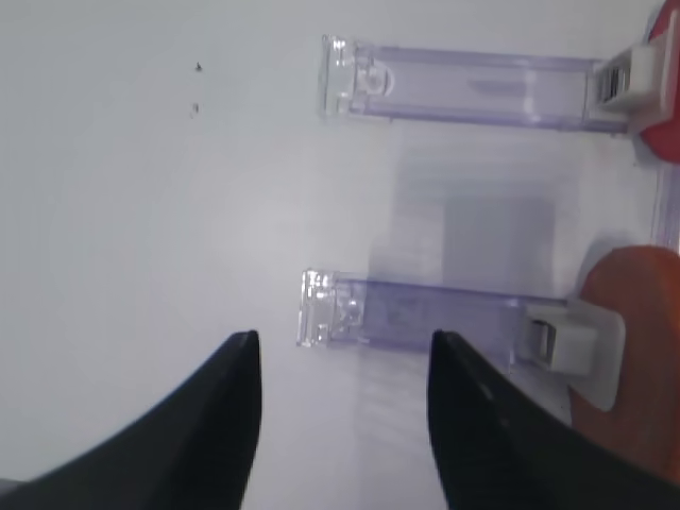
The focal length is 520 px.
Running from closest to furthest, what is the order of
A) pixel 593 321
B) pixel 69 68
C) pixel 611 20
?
pixel 593 321 < pixel 611 20 < pixel 69 68

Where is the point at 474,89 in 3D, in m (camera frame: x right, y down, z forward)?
(0.064, -0.068, 0.251)

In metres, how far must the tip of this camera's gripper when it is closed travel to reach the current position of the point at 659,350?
0.113

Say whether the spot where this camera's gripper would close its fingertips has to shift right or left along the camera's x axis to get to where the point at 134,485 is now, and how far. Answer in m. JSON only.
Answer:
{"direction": "left", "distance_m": 0.025}

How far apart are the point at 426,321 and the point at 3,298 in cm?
21.7

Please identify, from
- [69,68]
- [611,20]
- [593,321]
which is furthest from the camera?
[69,68]

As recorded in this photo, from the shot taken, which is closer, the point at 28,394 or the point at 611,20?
the point at 611,20

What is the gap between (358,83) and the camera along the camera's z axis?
255mm

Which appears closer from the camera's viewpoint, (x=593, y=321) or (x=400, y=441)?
(x=593, y=321)

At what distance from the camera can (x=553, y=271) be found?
25.0cm

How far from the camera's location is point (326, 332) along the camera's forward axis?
0.259m

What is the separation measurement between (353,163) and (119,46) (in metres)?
0.132

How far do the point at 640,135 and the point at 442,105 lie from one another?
0.286 ft

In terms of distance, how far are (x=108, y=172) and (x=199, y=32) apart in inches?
3.31

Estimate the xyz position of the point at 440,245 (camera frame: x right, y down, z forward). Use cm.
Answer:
(4.8, 0.7, 25.4)

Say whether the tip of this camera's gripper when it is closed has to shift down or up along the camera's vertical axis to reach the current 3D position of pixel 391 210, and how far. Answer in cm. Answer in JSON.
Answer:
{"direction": "up", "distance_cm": 3.8}

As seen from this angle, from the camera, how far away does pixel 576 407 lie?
22.6 centimetres

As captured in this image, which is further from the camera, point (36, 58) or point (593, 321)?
point (36, 58)

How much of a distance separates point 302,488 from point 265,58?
214mm

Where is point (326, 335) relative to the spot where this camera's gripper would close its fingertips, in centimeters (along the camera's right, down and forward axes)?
(-0.8, 2.4, 13.8)

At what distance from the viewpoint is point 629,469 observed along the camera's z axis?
0.221 feet

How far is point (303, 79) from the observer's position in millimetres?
257

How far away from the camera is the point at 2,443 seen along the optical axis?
10.81 inches

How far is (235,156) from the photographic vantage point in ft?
0.855

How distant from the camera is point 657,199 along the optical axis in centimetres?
24.7

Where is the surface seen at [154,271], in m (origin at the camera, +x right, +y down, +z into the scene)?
(-0.095, 0.020, 0.265)

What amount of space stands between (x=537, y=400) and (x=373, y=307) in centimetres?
9.0
